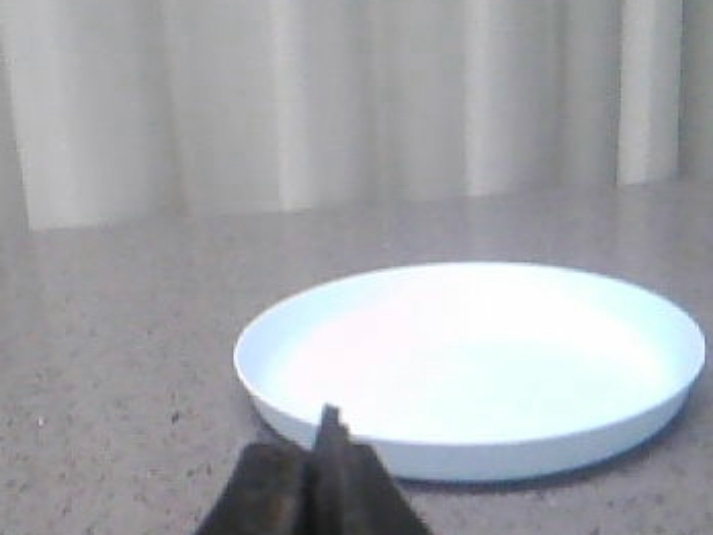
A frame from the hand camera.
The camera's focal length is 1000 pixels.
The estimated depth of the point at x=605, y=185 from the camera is 74.7 cm.
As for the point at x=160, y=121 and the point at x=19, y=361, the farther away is the point at x=160, y=121.
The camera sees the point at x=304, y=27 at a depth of 68.1 cm.
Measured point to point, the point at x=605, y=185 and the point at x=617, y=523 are 46.9 cm apart.
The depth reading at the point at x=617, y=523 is 31.0 cm.
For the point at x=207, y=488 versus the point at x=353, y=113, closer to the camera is the point at x=207, y=488.
